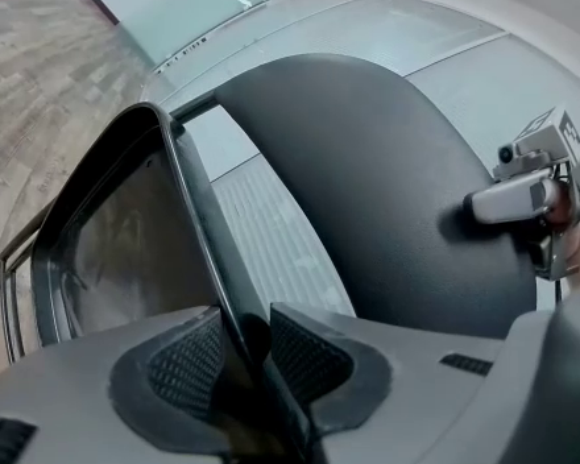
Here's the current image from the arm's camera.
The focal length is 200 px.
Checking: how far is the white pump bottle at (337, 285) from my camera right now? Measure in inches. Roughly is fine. not in view
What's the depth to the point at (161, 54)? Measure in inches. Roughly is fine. 73
